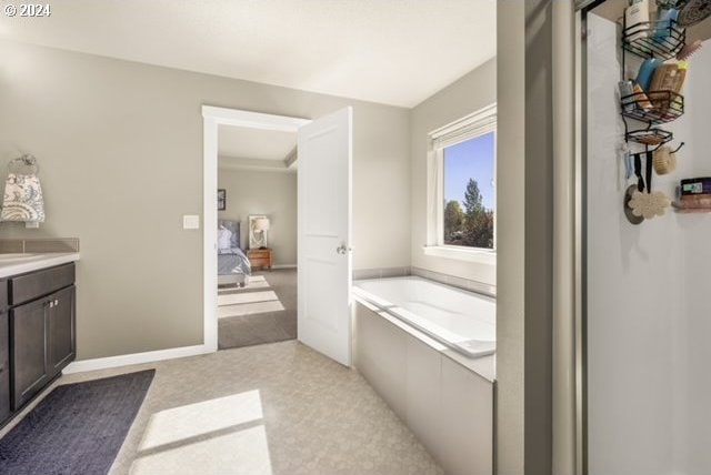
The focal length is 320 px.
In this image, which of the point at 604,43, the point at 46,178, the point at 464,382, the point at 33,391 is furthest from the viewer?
the point at 46,178

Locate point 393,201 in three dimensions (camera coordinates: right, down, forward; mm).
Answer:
(410, -386, 3473)

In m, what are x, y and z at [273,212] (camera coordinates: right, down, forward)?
(-2.03, -0.62, 8.07)

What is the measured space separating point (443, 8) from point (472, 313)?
207 cm

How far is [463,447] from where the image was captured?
1.33m

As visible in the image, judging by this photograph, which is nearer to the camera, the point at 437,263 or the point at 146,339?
the point at 146,339

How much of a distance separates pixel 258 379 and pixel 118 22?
254 centimetres

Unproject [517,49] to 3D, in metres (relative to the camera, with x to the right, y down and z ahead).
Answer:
(0.51, -0.59, 1.02)

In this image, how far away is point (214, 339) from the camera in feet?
9.25

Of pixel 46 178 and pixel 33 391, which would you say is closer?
pixel 33 391

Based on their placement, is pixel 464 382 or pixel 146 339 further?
pixel 146 339

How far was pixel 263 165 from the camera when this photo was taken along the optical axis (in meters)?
7.38

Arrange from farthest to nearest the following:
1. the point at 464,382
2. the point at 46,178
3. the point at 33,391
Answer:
the point at 46,178 > the point at 33,391 > the point at 464,382

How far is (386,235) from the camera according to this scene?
3445mm

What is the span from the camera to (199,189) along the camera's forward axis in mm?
2771

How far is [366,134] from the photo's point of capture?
3.33 meters

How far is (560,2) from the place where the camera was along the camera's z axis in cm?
86

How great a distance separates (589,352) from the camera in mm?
918

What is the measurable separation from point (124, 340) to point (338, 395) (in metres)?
1.79

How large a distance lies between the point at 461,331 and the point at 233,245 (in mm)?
6137

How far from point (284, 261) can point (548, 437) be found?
7520mm

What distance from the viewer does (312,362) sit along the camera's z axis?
261 centimetres

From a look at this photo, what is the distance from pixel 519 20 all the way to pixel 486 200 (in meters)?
1.89
